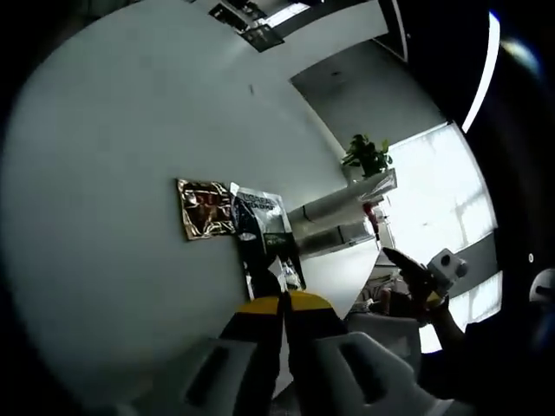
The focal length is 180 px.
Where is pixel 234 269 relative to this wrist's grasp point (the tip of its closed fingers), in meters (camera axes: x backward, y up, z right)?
(-0.056, -0.013, -0.046)

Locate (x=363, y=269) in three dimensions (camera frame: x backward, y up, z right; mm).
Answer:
(-662, -251, 337)

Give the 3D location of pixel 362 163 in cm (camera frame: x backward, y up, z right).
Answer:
(-100.6, 27.2, 49.5)

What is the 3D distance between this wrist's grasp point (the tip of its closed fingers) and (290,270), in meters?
0.130

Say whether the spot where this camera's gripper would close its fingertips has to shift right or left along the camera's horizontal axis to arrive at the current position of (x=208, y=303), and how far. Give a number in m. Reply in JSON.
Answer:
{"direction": "left", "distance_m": 0.062}

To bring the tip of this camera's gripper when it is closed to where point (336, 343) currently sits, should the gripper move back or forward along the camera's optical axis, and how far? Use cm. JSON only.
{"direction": "back", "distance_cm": 7.5}

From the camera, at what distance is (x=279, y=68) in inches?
90.23

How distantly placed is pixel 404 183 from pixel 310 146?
222.0 cm

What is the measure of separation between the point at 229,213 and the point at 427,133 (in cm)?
305.4

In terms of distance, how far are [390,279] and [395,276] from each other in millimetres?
81

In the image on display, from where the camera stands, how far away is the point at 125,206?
0.351ft

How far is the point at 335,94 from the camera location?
2.666 meters

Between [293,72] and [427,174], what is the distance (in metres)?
2.594

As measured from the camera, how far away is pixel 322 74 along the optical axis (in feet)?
9.099

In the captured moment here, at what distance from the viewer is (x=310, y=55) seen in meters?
2.092

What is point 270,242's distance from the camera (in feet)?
0.782

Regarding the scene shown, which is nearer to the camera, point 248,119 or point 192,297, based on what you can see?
point 192,297

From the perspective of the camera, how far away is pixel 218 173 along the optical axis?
0.212 metres

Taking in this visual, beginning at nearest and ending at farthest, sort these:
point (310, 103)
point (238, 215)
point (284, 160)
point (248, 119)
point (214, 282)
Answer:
point (214, 282), point (238, 215), point (248, 119), point (284, 160), point (310, 103)

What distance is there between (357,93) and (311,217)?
10.476 feet

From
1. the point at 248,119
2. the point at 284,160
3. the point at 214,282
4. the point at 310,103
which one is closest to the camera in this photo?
the point at 214,282

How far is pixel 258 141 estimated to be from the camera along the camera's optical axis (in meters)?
0.325

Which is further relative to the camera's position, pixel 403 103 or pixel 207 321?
pixel 403 103

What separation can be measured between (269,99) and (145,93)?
40.2 centimetres

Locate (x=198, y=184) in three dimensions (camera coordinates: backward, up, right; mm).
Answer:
(-178, 25, -87)

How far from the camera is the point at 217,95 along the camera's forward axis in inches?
10.42

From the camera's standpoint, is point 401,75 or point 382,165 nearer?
point 382,165
